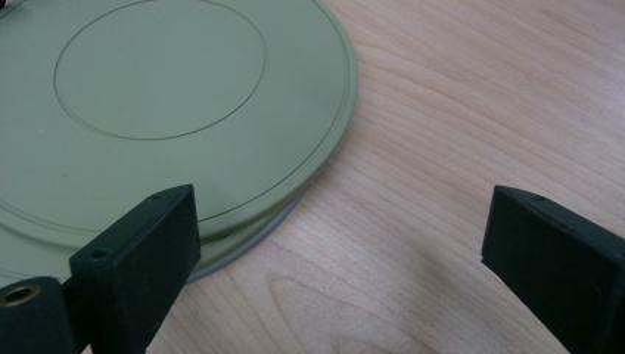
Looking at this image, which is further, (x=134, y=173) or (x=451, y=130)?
(x=451, y=130)

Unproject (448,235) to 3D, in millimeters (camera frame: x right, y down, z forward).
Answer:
(53, 23, 123)

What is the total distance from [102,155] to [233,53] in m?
0.067

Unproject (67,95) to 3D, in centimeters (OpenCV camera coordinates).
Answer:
(-9.6, -3.2, 12.4)

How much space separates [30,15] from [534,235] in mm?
206

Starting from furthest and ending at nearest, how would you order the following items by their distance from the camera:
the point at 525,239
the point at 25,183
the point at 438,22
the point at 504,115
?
1. the point at 438,22
2. the point at 504,115
3. the point at 25,183
4. the point at 525,239

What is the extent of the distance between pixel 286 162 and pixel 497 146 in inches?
3.84

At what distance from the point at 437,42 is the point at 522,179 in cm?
8.7

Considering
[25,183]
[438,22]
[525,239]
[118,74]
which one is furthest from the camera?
[438,22]

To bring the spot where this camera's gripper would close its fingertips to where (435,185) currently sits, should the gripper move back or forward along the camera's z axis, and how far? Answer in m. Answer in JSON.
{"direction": "forward", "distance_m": 0.021}

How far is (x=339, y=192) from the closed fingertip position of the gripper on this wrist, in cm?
1.6

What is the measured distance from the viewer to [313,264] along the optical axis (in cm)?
11.4

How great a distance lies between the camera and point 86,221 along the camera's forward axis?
90mm

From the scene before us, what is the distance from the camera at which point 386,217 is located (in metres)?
0.125

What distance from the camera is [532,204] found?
0.251 ft

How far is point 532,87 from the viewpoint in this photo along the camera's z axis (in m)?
0.164

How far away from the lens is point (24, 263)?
0.085 meters

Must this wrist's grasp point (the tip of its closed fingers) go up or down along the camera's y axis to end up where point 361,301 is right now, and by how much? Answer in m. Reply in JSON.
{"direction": "down", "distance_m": 0.036}

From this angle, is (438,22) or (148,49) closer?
(148,49)

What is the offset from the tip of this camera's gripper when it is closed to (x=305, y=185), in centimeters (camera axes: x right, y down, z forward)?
(-1.1, -0.3, 0.6)

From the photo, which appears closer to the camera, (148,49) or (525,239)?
(525,239)

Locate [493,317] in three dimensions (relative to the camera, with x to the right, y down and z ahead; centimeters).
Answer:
(6.3, 4.9, 11.0)

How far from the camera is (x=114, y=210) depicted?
0.094m

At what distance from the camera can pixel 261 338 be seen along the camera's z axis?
102mm

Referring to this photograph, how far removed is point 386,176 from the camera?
0.134 m

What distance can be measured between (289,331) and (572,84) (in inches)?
7.31
